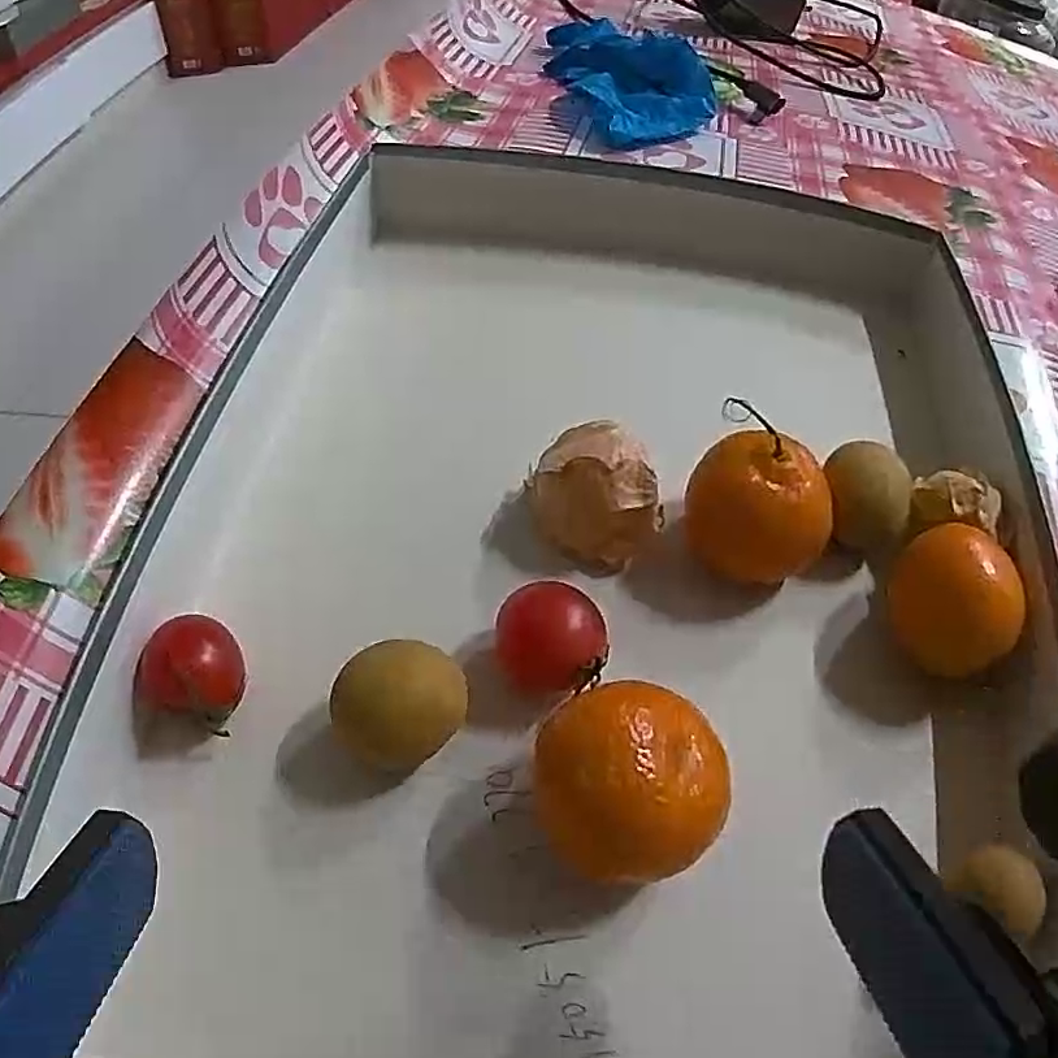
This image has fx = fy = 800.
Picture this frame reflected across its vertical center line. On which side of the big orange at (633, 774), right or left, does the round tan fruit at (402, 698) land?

right

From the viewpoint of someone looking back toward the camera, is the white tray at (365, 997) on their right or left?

right

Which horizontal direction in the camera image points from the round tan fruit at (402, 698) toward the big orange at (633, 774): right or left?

right

